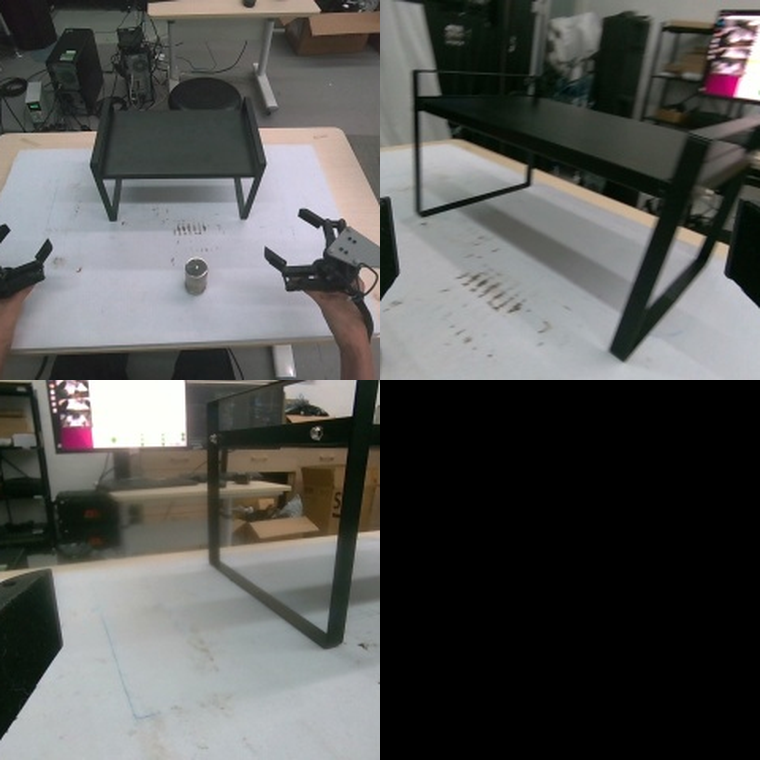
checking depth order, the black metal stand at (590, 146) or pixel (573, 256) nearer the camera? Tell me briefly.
The black metal stand at (590, 146) is in front.
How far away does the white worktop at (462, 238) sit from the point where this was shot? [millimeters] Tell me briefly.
Its depth is about 395 mm.
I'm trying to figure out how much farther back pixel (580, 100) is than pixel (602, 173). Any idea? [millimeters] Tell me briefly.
by 2166 mm
